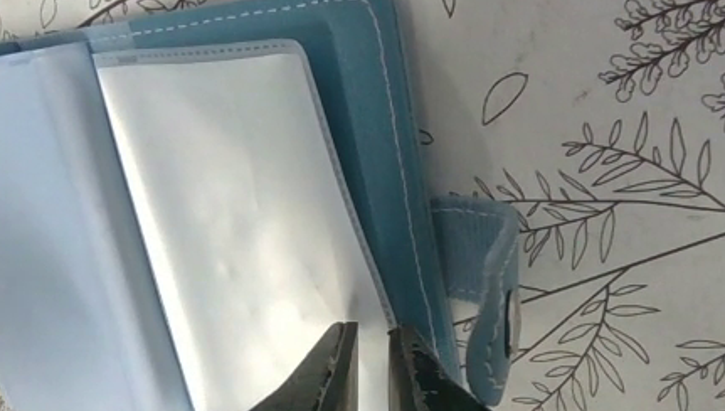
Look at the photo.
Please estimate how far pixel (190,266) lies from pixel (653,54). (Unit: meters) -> 0.106
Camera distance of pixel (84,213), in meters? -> 0.170
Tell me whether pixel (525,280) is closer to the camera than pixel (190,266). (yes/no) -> Yes.
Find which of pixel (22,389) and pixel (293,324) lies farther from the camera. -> pixel (22,389)
